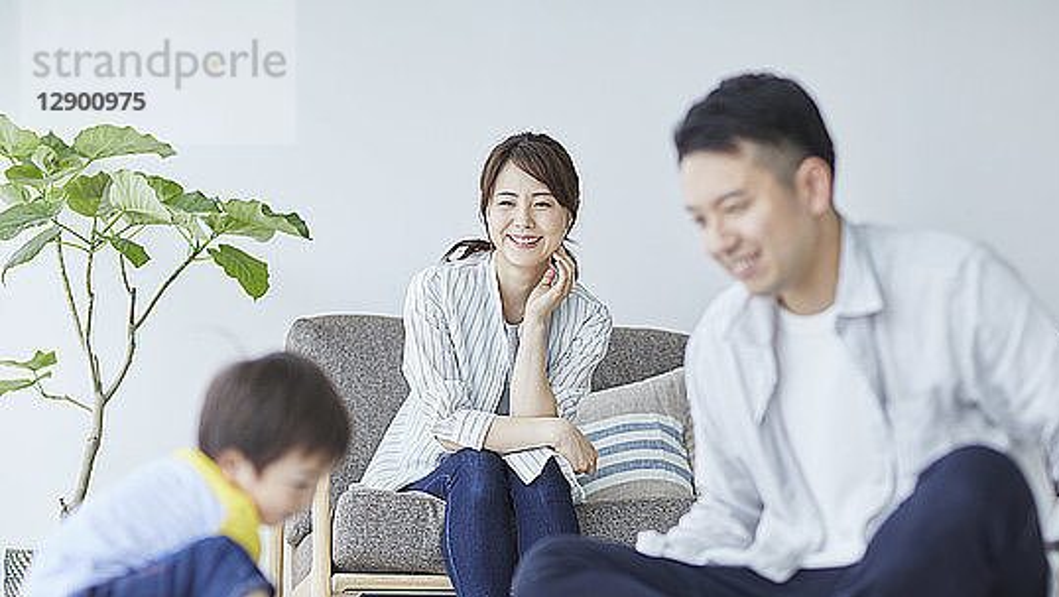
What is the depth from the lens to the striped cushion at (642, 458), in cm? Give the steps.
Edge pixels: (577, 478), (693, 478)
Physical size across the line of sight ≈ 20.2 cm
Size in pixels = 693 - 577 = 116 px
Focal length ≈ 2810 px
Depth = focal length * physical size / size in pixels = 2810 * 20.2 / 116 = 489.3 cm
